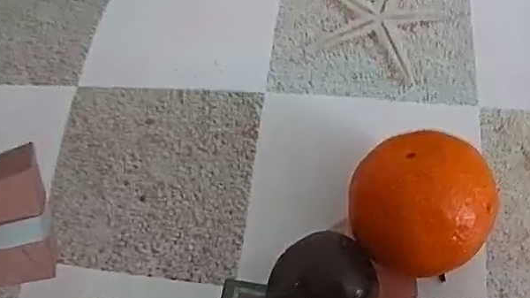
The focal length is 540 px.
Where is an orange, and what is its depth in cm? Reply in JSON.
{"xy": [422, 194], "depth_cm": 11.9}
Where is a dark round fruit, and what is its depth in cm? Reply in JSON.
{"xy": [323, 289], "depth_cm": 11.8}
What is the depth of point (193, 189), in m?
0.155
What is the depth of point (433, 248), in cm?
12.0
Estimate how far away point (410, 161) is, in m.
0.124
